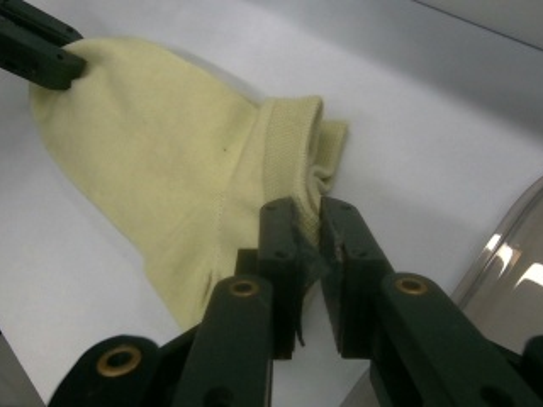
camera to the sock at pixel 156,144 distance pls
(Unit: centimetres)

16.4 cm

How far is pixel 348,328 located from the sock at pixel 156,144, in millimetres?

122 mm

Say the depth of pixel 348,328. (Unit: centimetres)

7.5 cm

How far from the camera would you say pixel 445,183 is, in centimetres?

12.9 cm

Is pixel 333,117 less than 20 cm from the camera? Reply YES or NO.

YES

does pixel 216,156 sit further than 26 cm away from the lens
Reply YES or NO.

NO

